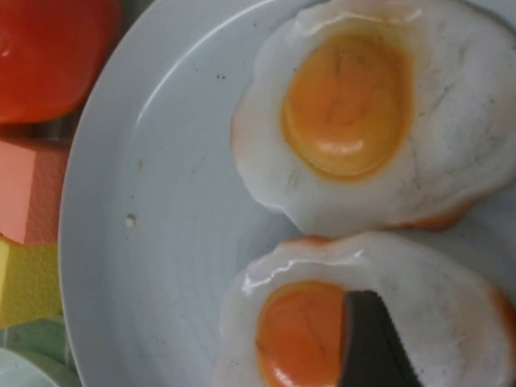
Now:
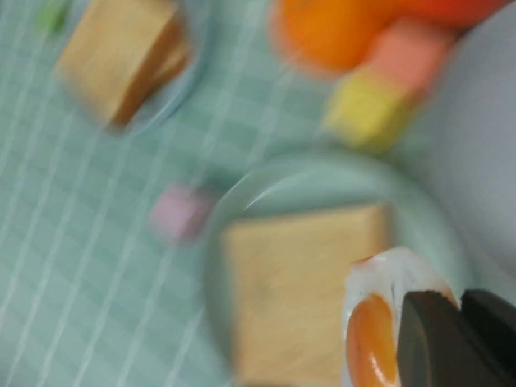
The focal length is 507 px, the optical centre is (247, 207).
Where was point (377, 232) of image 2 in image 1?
out of view
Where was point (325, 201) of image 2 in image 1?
out of view
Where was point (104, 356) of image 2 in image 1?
out of view
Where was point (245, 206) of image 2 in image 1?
out of view
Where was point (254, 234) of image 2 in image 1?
out of view
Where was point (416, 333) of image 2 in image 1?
on the gripper
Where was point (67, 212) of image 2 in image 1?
out of view
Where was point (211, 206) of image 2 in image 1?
out of view
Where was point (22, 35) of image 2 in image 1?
out of view
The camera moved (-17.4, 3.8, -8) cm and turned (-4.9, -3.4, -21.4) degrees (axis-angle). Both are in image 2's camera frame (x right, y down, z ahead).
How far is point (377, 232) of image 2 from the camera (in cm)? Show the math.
In image 1: out of view, so can't triangulate
Depth by eye: about 29.6 cm
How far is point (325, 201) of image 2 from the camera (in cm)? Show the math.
In image 1: out of view, so can't triangulate
Depth by eye: about 33.7 cm
